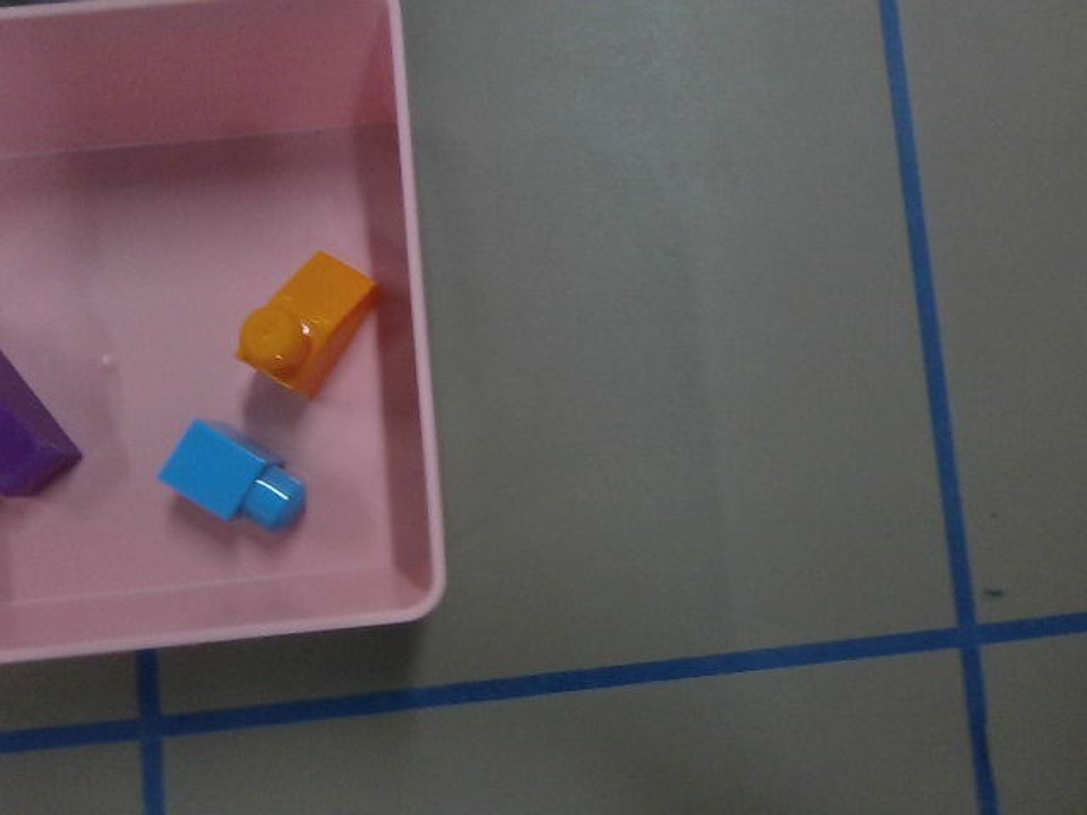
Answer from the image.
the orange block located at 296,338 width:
38 mm
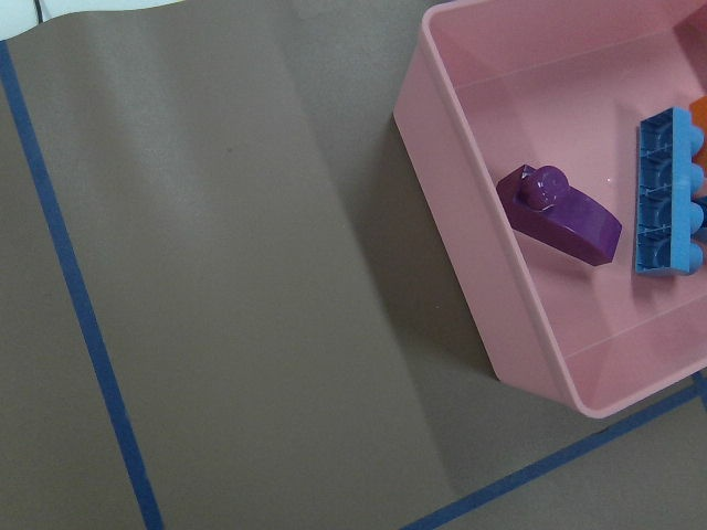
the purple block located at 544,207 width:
42 mm
